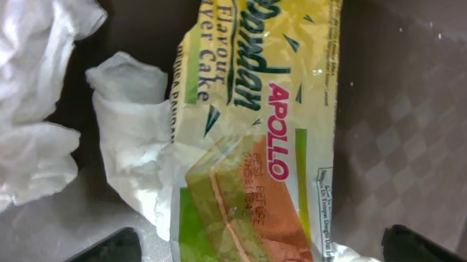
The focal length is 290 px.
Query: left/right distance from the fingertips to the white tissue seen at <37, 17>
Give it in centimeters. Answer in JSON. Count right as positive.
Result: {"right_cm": -5.4}
